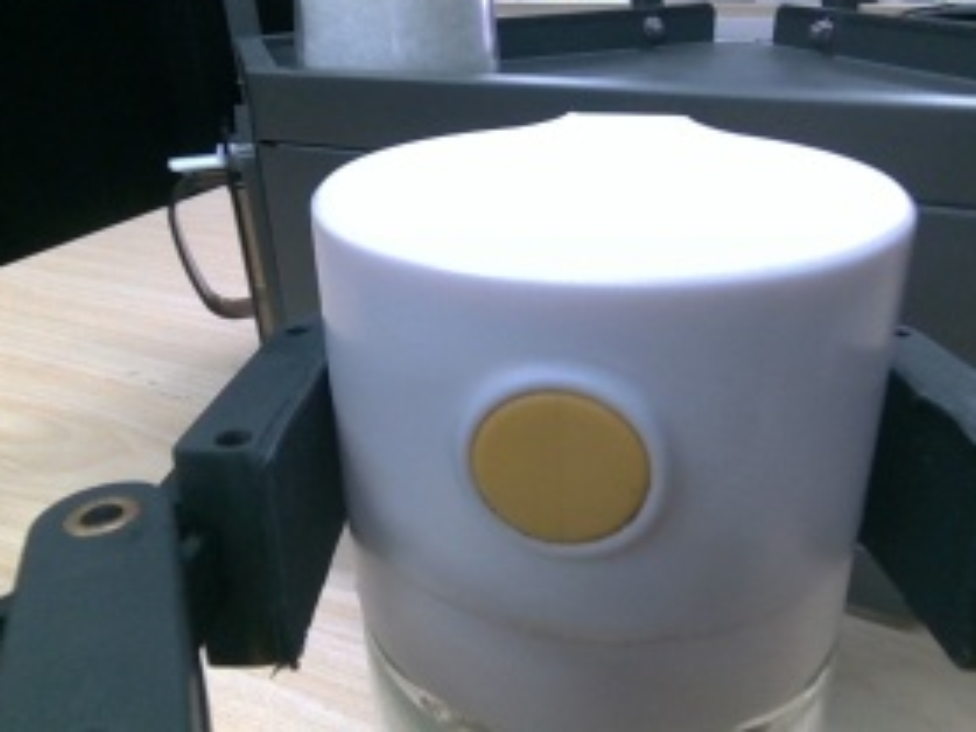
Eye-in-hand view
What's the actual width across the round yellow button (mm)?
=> About 15 mm
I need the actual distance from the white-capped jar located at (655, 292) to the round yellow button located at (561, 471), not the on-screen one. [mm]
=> About 17 mm
